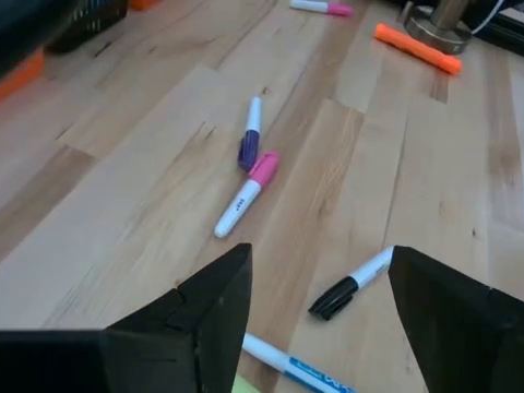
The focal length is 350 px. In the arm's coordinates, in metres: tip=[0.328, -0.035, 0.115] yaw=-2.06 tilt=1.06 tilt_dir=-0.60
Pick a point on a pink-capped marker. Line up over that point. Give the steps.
Pink-capped marker: pixel (261, 174)
Where the gripper would land: (268, 365)
Offset right in the picture: about -0.014 m
Offset up in the picture: about 0.134 m
Picture right, in the arm's axes = (cos(yaw), sin(yaw)) = (cos(-2.06), sin(-2.06)) = (-0.470, -0.883)
Picture up, in the arm's axes = (-sin(yaw), cos(yaw)) = (0.883, -0.470)
Move = offset right * picture right + offset up * picture up = -0.014 * (-0.470, -0.883) + 0.134 * (0.883, -0.470) = (0.125, -0.051) m
New position = tip + move = (0.328, -0.035) + (0.125, -0.051) = (0.453, -0.086) m
Length of the move = sqrt(0.125^2 + (-0.051)^2) = 0.135 m
Lined up to begin with (within 0.02 m)? 0.135 >= 0.02, so no
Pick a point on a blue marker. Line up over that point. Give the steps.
Blue marker: pixel (287, 365)
Where the gripper would land: (268, 365)
Offset right in the picture: about 0.011 m
Offset up in the picture: about 0.000 m
Picture right, in the arm's axes = (cos(yaw), sin(yaw)) = (cos(-2.06), sin(-2.06)) = (-0.470, -0.883)
Picture up, in the arm's axes = (-sin(yaw), cos(yaw)) = (0.883, -0.470)
Move = offset right * picture right + offset up * picture up = 0.011 * (-0.470, -0.883) + 0.000 * (0.883, -0.470) = (-0.005, -0.010) m
New position = tip + move = (0.328, -0.035) + (-0.005, -0.010) = (0.323, -0.045) m
Length of the move = sqrt((-0.005)^2 + (-0.010)^2) = 0.011 m
Lined up to begin with (within 0.02 m)? 0.011 < 0.02, so yes
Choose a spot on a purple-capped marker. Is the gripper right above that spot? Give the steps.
Purple-capped marker: pixel (249, 147)
Where the gripper would land: (268, 365)
Offset right in the picture: about -0.025 m
Offset up in the picture: about 0.161 m
Picture right, in the arm's axes = (cos(yaw), sin(yaw)) = (cos(-2.06), sin(-2.06)) = (-0.470, -0.883)
Picture up, in the arm's axes = (-sin(yaw), cos(yaw)) = (0.883, -0.470)
Move = offset right * picture right + offset up * picture up = -0.025 * (-0.470, -0.883) + 0.161 * (0.883, -0.470) = (0.154, -0.054) m
New position = tip + move = (0.328, -0.035) + (0.154, -0.054) = (0.482, -0.089) m
Length of the move = sqrt(0.154^2 + (-0.054)^2) = 0.163 m
Lined up (within 0.02 m)? 0.163 >= 0.02, so no
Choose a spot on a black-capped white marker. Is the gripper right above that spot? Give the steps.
Black-capped white marker: pixel (336, 298)
Where the gripper would land: (268, 365)
Offset right in the picture: about 0.042 m
Offset up in the picture: about 0.042 m
Picture right, in the arm's axes = (cos(yaw), sin(yaw)) = (cos(-2.06), sin(-2.06)) = (-0.470, -0.883)
Picture up, in the arm's axes = (-sin(yaw), cos(yaw)) = (0.883, -0.470)
Move = offset right * picture right + offset up * picture up = 0.042 * (-0.470, -0.883) + 0.042 * (0.883, -0.470) = (0.017, -0.057) m
New position = tip + move = (0.328, -0.035) + (0.017, -0.057) = (0.345, -0.092) m
Length of the move = sqrt(0.017^2 + (-0.057)^2) = 0.059 m
Lined up (within 0.02 m)? 0.059 >= 0.02, so no
